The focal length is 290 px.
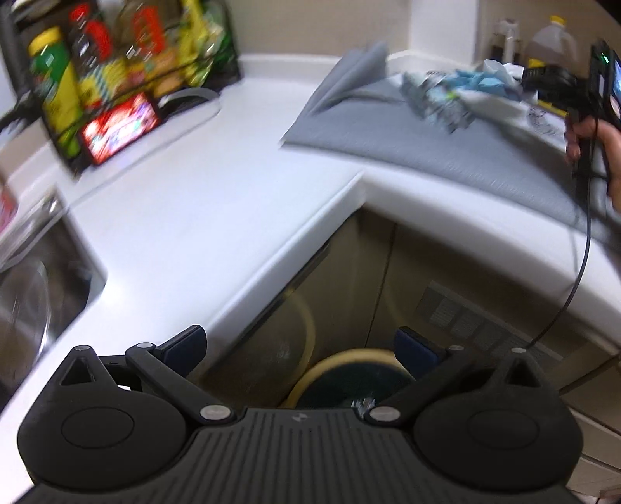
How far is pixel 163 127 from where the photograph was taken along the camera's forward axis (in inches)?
17.55

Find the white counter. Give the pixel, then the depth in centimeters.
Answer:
(214, 194), 29.2 centimeters

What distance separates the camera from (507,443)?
4.1 cm

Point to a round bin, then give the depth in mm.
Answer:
(349, 382), 522 mm

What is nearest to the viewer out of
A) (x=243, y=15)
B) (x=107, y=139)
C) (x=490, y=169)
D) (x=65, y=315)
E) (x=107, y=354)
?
(x=107, y=354)

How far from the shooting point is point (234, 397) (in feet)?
0.970

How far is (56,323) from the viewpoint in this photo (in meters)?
0.215

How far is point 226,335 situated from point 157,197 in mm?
194

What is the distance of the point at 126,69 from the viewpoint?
1.201 ft

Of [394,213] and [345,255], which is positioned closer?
[394,213]

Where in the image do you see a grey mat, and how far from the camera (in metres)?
(408, 147), 0.285 metres

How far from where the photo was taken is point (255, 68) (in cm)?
53.3

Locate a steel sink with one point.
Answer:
(31, 287)

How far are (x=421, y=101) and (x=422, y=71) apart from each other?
0.944ft

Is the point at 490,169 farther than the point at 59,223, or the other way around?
the point at 59,223

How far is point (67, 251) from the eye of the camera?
11.26 inches

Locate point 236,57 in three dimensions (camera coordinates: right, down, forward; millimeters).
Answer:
(-141, -449, 513)

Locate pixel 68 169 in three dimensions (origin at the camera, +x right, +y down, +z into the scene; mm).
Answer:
(-425, -170, 387)

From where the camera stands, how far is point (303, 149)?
327mm

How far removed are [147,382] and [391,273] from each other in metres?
0.378

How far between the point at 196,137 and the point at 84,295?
0.923 ft
